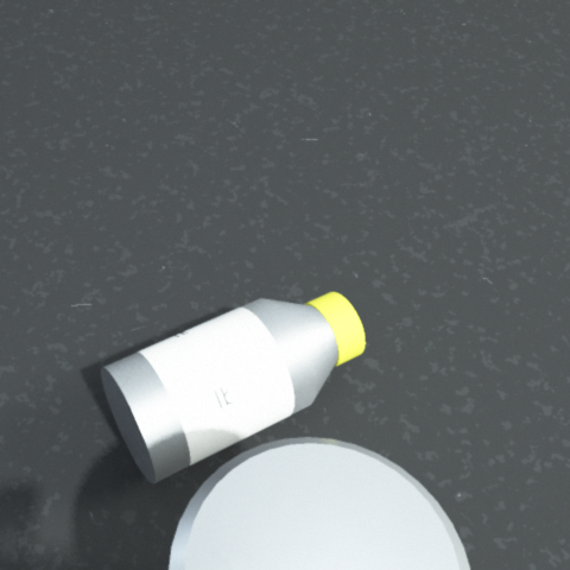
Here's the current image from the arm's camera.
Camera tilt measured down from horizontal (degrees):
50 degrees
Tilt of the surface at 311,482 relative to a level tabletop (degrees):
0 degrees
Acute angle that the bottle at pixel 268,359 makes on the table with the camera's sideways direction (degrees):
33 degrees
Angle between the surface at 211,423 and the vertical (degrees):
30 degrees
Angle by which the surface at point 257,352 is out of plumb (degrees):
72 degrees
